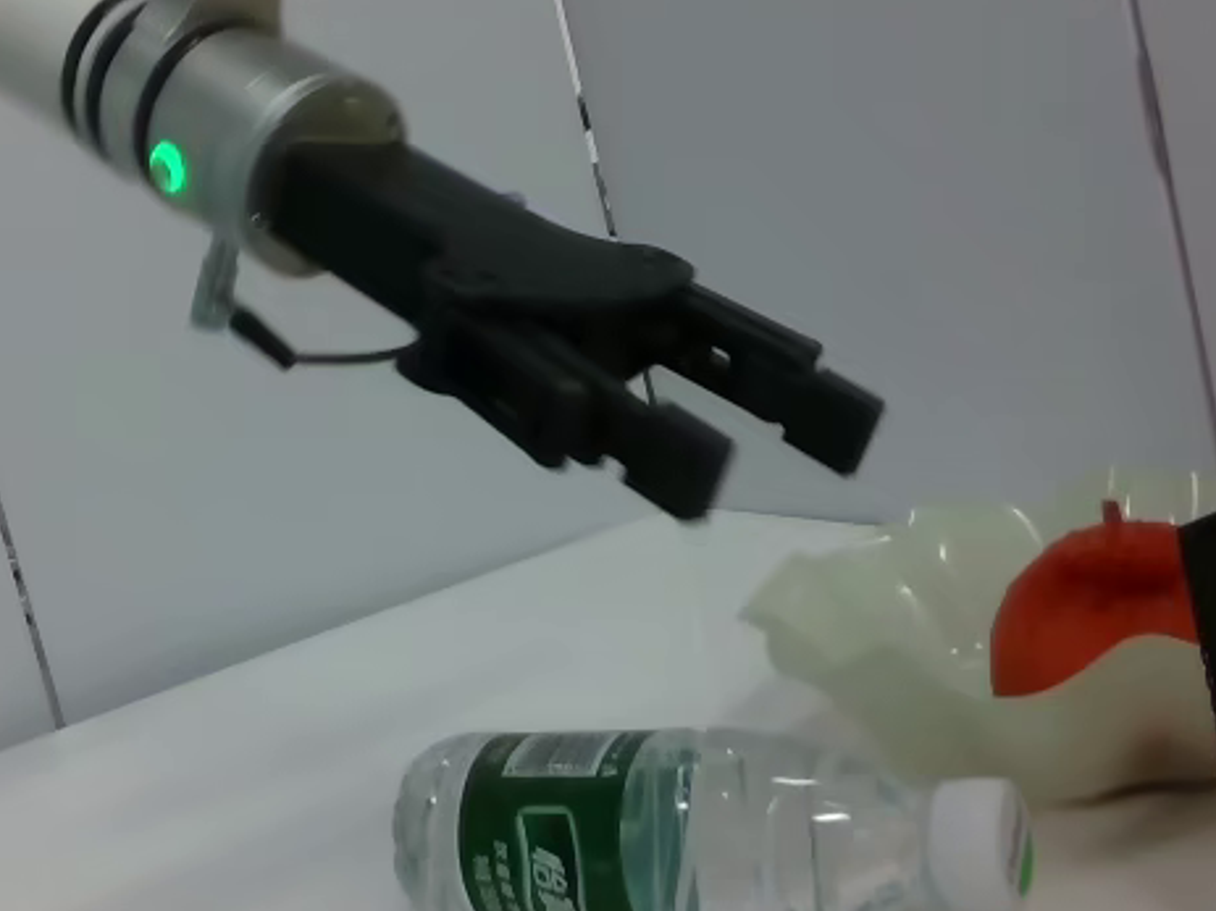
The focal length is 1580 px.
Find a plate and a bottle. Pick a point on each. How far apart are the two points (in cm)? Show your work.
Plate: at (886, 610), depth ~ 60.4 cm
Bottle: at (702, 844), depth ~ 42.0 cm
Gap across the image ~ 10.7 cm
Depth gap = 60.4 - 42.0 = 18.4 cm
Distance = sqrt(gap across the image**2 + depth gap**2) = sqrt(10.7**2 + 18.4**2) = 21.3 cm
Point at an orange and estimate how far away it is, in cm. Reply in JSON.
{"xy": [1093, 610], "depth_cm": 48.8}
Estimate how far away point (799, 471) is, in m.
0.91
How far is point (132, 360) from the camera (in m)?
0.90
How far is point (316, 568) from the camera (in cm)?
94.5
